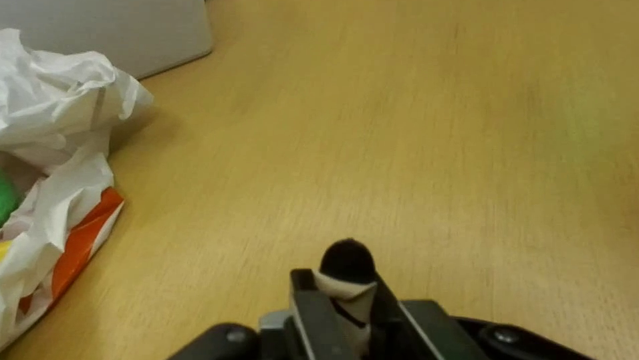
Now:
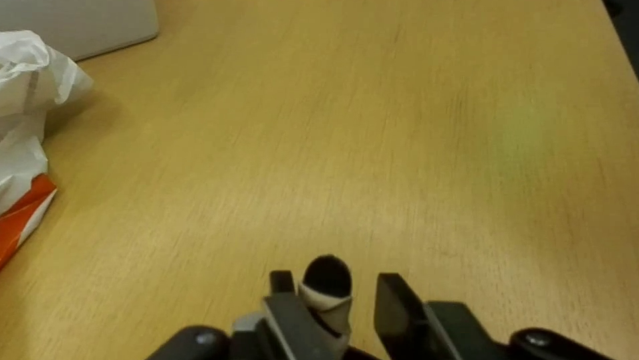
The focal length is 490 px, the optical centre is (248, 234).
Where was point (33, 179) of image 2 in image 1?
[102, 192]
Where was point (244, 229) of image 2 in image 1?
[313, 232]
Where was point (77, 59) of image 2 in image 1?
[138, 77]
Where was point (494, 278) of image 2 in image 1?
[591, 272]
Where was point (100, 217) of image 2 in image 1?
[167, 227]
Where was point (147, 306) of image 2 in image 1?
[219, 312]
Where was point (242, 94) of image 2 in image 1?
[300, 100]
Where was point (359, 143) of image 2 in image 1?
[426, 141]
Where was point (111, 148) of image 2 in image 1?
[173, 160]
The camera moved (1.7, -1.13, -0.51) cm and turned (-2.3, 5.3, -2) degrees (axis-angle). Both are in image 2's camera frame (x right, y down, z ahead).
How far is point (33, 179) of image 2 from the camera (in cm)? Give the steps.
Same point in image 1: (102, 192)
Lens distortion: small
Without the rotation = (102, 192) rotated by (2.3, -5.3, 2) degrees = (52, 164)
Disparity in x = 52 - 33 = 19 px
Pixels from centre = 52 - 248 = -196 px
Depth = (focal length * move right - pixels from centre * move ahead) / disparity = (490 * 1.7 - (-196) * (-0.51)) / 19 = (833 - 99.96) / 19 = 733.04 / 19 = 38.6 cm
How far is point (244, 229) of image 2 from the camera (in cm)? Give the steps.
Same point in image 1: (313, 232)
Lens distortion: small
Without the rotation = (313, 232) rotated by (2.3, -5.3, 2) degrees = (268, 214)
Disparity in x = 268 - 244 = 24 px
Pixels from centre = 268 - 248 = 20 px
Depth = (focal length * move right - pixels from centre * move ahead) / disparity = (490 * 1.7 - 20 * (-0.51)) / 24 = (833 - (-10.2)) / 24 = 843.2 / 24 = 35.1 cm
